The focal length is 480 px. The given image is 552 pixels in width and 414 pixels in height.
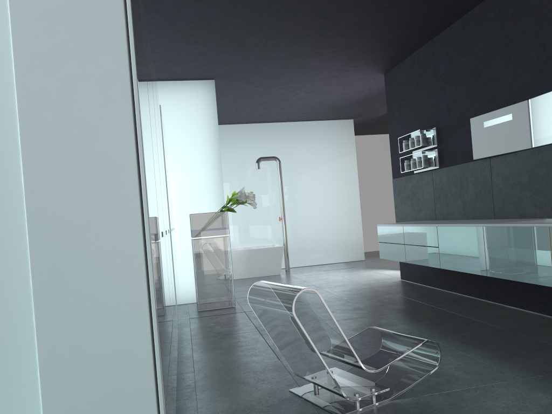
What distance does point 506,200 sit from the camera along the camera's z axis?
5.76 metres

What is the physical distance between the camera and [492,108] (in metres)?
5.91

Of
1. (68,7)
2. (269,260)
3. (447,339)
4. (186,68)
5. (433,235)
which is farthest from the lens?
(269,260)

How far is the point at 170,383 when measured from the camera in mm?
2173

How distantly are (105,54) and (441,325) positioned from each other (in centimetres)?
466

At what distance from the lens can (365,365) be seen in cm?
339

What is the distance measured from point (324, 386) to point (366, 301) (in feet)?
12.5

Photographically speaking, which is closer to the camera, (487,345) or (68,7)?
(68,7)

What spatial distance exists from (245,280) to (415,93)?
17.6 ft

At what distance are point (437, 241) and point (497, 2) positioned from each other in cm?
292

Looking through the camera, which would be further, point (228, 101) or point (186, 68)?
point (228, 101)

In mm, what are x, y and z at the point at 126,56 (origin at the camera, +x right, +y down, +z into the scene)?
(-520, -560, 1667)

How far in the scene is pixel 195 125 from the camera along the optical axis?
320 inches

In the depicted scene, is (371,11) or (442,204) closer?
(371,11)

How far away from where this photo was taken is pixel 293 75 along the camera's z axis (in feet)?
27.4

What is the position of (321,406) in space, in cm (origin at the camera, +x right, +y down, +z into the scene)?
(31, 130, 327)

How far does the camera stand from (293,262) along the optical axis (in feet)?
40.5

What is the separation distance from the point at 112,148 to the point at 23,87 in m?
0.34

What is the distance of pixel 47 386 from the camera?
1.60 m

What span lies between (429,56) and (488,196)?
2.46 metres

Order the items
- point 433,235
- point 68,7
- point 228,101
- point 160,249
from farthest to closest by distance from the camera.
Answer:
1. point 228,101
2. point 433,235
3. point 160,249
4. point 68,7

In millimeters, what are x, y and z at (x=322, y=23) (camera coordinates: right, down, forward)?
(604, -2511, 6186)

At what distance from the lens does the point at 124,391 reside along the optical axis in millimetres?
1648
